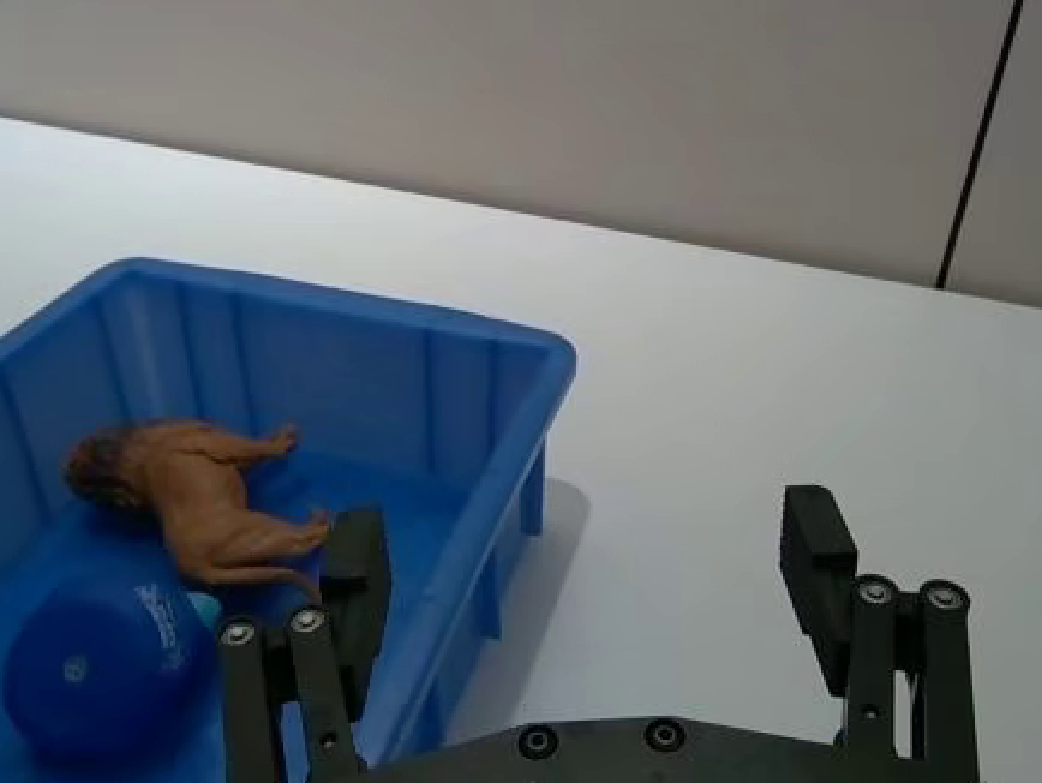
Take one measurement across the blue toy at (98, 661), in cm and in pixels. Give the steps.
Real span: about 4.4 cm
Opposite edges: (39, 608), (164, 721)
Span in the image = sqrt((164 - 39)^2 + (721 - 608)^2) = 169 px
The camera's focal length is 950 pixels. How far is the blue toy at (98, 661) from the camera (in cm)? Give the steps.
Depth = focal length * real span / span in the image = 950 * 4.4 / 169 = 24.7 cm
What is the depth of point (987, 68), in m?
0.454
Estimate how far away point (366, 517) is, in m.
0.159
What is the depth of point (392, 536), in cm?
33.0
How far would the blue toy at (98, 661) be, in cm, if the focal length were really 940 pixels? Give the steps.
Depth = focal length * real span / span in the image = 940 * 4.4 / 169 = 24.5 cm
